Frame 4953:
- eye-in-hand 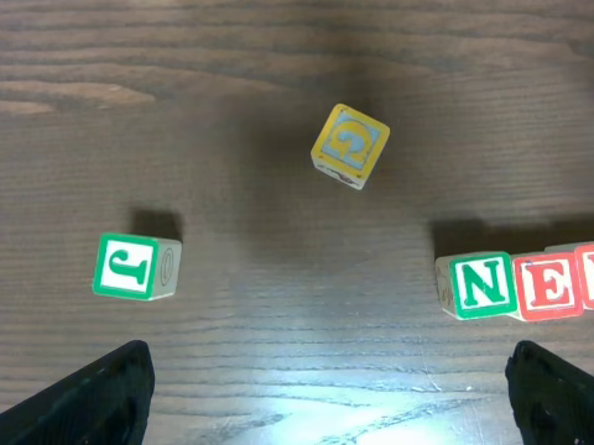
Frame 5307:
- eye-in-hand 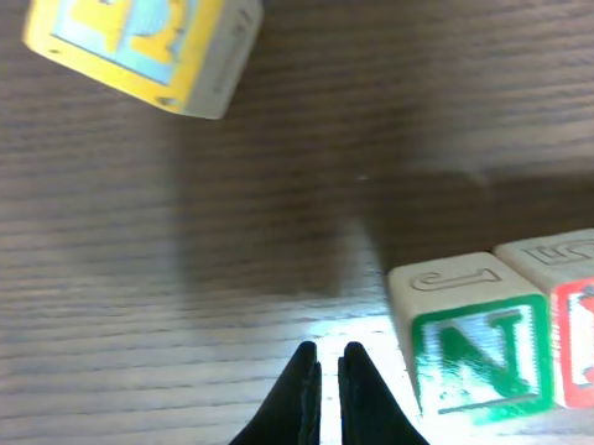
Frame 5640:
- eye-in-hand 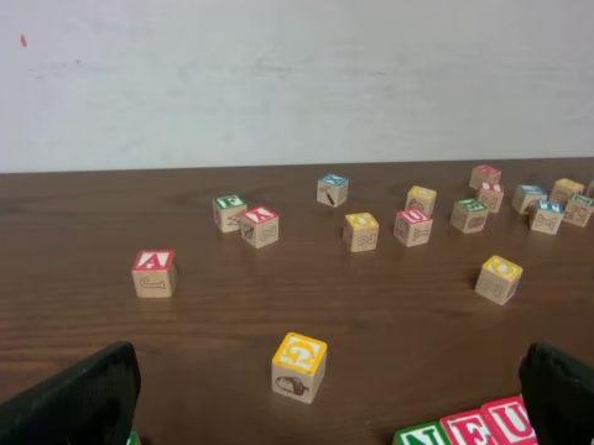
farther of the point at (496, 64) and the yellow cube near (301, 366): point at (496, 64)
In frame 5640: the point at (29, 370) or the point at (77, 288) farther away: point at (77, 288)
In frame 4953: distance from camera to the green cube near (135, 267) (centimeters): 20.1
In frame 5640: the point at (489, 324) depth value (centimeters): 34.0
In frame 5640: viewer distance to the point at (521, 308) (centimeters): 35.8
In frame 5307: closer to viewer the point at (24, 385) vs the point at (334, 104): point at (334, 104)
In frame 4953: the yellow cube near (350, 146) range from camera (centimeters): 19.4
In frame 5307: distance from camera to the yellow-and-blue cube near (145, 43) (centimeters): 7.3
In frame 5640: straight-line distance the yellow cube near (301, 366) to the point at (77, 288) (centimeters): 22.9
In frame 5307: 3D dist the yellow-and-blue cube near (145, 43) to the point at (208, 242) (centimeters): 5.4
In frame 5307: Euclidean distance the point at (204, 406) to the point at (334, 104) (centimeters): 9.6
